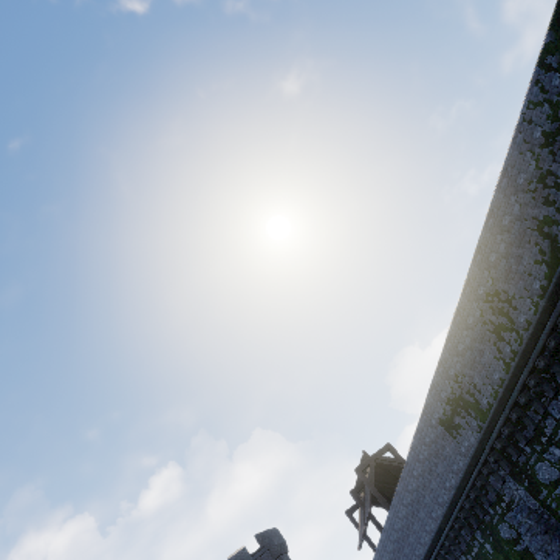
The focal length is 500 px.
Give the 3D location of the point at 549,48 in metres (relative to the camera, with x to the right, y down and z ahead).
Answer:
(6.72, -5.90, 12.04)

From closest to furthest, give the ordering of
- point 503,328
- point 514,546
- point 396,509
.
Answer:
point 503,328, point 514,546, point 396,509

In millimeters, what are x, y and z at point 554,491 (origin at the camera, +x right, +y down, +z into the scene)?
(9674, 7187, 19925)

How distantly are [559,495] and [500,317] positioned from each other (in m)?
7.18

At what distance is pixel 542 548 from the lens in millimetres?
20783

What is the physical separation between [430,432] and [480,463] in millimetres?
2376

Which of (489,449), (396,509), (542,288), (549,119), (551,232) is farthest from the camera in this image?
(396,509)

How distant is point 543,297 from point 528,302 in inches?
23.3

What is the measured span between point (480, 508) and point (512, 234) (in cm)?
1410

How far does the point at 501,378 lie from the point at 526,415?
1728 millimetres

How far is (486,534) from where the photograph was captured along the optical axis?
24642 mm

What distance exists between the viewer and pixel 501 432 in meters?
20.2

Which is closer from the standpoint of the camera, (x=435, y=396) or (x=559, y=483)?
(x=559, y=483)

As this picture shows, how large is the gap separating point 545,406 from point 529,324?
3.48 metres

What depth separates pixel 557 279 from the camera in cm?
1501

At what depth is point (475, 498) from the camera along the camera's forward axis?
2364 centimetres

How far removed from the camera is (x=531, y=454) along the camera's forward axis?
2002cm

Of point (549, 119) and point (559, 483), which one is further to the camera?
point (559, 483)

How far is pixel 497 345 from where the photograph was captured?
59.7 ft

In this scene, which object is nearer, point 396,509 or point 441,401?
point 441,401

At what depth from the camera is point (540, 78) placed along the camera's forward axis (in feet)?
41.2

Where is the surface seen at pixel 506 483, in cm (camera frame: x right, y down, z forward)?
(883, 768, 2193)

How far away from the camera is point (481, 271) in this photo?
17174 mm
